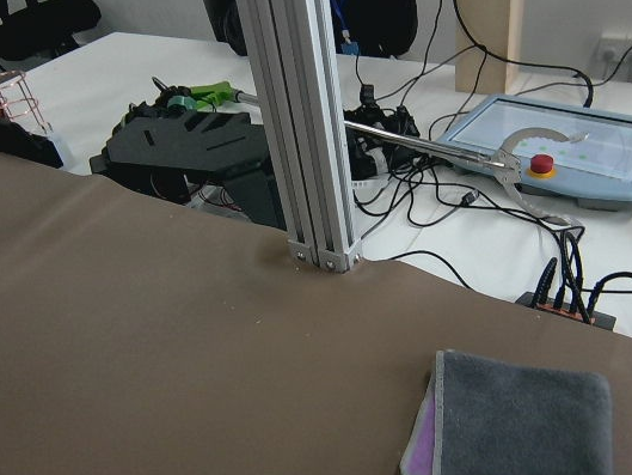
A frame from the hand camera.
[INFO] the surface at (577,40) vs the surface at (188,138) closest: the surface at (188,138)
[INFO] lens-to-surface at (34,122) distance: 110.3 cm
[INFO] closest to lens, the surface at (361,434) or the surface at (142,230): the surface at (361,434)
